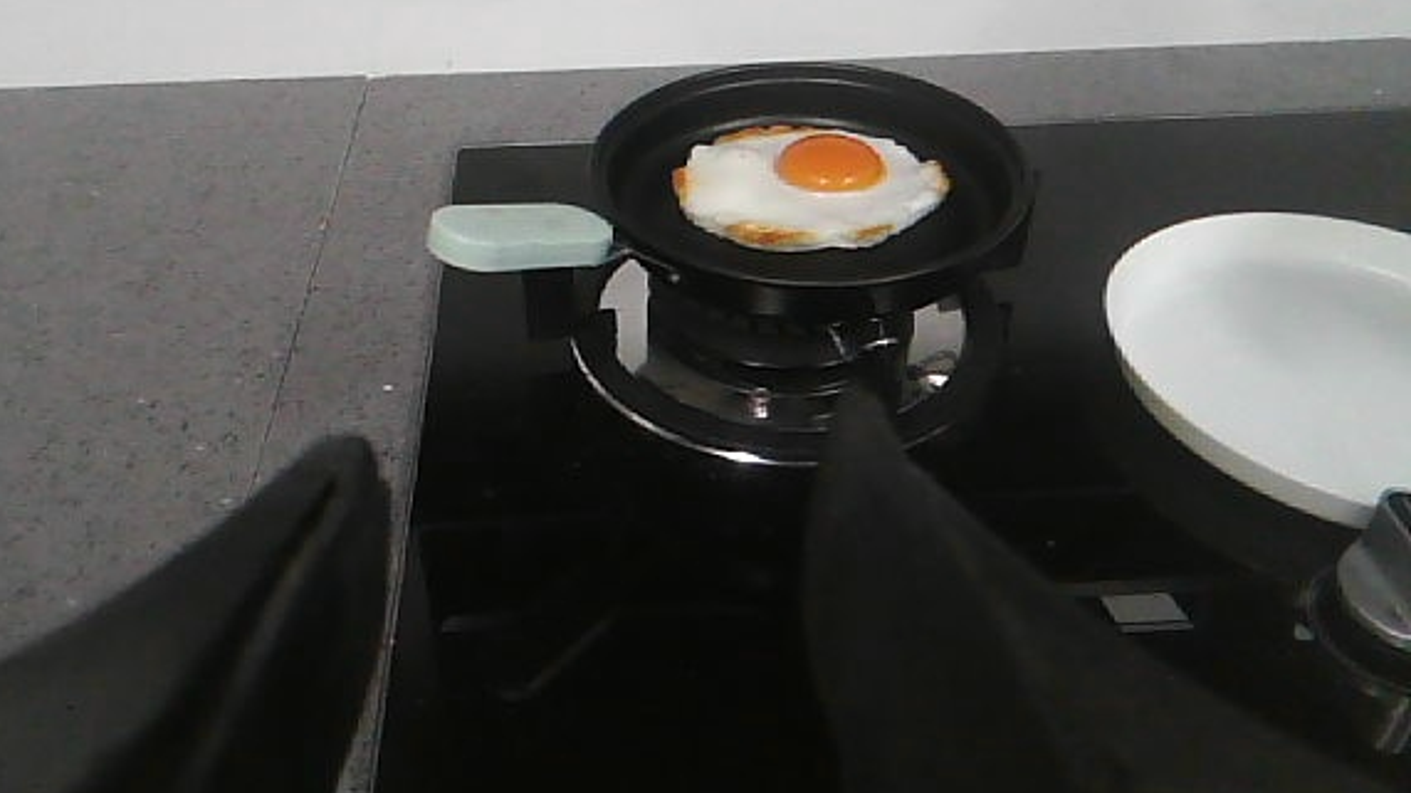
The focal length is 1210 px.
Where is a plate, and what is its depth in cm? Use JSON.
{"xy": [1259, 327], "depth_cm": 50.7}
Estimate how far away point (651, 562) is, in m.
0.413
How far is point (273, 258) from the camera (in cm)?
58.0
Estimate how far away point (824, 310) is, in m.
0.407
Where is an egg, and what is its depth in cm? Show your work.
Location: (764, 186)
Edge pixels: (675, 188), (950, 188)
Size in the image = 950 - 675 = 275 px
True size ~ 10.6 cm
Distance = focal length * true size / size in the image = 1210 * 10.6 / 275 = 46.6 cm
